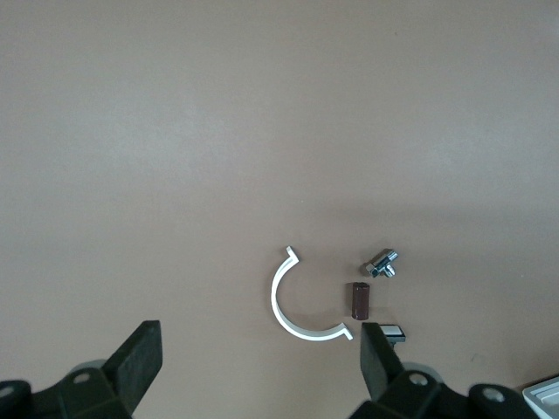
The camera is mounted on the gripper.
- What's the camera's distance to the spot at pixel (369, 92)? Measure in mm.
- I'd say 570 mm.
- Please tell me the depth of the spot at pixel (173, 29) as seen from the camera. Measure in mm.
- It's roughly 550 mm from the lens.
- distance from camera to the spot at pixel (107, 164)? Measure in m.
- About 0.575 m.
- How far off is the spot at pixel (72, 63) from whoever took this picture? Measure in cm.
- It's about 55.3 cm away.
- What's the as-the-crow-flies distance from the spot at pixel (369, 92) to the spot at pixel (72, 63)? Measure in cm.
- It's about 49.4 cm.
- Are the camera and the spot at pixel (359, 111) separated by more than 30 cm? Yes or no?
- yes
